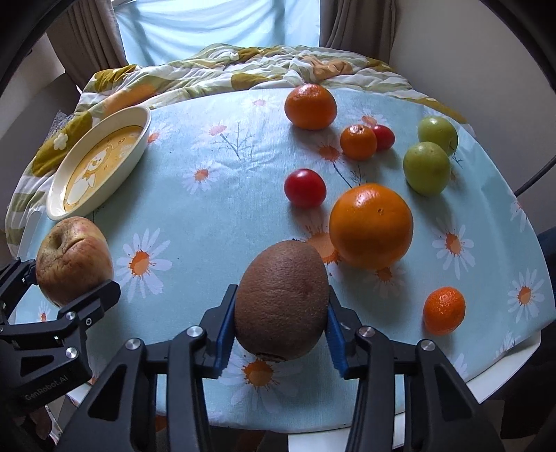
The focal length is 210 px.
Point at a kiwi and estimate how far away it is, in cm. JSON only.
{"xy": [282, 291], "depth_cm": 9.2}
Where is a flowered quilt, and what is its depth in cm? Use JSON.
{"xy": [255, 68], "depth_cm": 70.3}
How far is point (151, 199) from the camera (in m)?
0.183
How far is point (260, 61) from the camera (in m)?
0.731
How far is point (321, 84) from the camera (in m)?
0.630
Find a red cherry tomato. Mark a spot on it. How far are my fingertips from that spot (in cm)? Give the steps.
Where the fingertips would meet: at (280, 296), depth ≈ 12.9 cm
Red cherry tomato: at (304, 185), depth ≈ 15.4 cm
Ahead = object depth - fingertip depth = 15.4 - 12.9 = 2.5 cm
Right of the fingertips ≈ 1.8 cm
Down from the fingertips ≈ -7.4 cm
Distance = √(ahead² + right² + down²) = √(2.5² + 1.8² + (-7.4)²) = 8.0 cm
